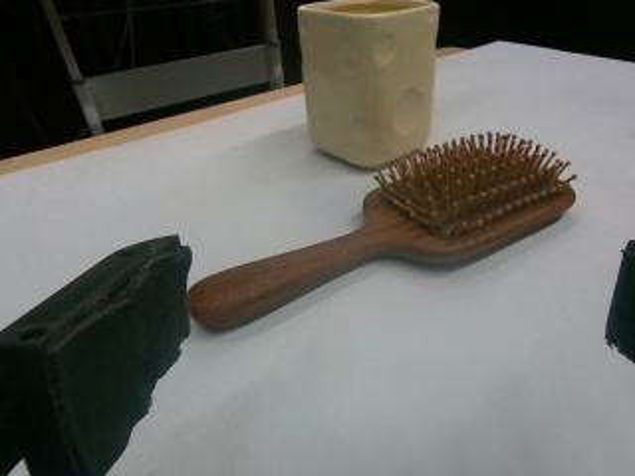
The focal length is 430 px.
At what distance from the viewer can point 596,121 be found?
15.13 inches

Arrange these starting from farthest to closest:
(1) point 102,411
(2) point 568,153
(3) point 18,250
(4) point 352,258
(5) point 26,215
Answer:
1. (2) point 568,153
2. (5) point 26,215
3. (3) point 18,250
4. (4) point 352,258
5. (1) point 102,411

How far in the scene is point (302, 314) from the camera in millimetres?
214

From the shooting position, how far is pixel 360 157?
32.4 cm

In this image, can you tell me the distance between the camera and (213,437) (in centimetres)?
16.6

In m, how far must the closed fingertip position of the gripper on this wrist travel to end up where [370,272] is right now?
0.125

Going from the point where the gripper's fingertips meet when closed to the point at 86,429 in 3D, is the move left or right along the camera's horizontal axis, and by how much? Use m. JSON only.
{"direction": "left", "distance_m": 0.052}

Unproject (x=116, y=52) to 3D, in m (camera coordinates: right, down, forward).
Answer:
(-0.729, -0.677, 1.637)

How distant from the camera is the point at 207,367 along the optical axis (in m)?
0.193

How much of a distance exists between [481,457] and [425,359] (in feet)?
0.150

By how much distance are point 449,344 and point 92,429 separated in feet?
0.517

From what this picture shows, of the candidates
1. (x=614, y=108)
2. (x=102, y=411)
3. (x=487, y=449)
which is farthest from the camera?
(x=614, y=108)

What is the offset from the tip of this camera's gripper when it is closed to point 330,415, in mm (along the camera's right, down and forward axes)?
(-15, 62, 57)

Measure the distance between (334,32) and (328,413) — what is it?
239 millimetres

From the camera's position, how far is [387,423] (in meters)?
0.164

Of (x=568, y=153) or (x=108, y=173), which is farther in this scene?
(x=108, y=173)

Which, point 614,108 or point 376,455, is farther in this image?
point 614,108

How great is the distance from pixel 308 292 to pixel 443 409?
0.296 ft

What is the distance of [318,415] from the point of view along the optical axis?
16.9 cm

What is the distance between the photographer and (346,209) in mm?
292

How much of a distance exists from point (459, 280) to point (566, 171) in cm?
16.2

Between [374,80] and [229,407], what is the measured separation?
0.220 meters

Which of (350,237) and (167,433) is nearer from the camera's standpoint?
(167,433)

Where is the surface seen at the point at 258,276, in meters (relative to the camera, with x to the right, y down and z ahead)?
(-0.028, 0.019, 0.213)

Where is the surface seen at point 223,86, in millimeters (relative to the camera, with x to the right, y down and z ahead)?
(-389, -636, 1847)

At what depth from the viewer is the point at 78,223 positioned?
0.991 ft

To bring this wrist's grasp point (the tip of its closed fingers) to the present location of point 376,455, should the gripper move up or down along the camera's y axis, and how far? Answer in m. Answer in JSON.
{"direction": "down", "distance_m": 0.071}
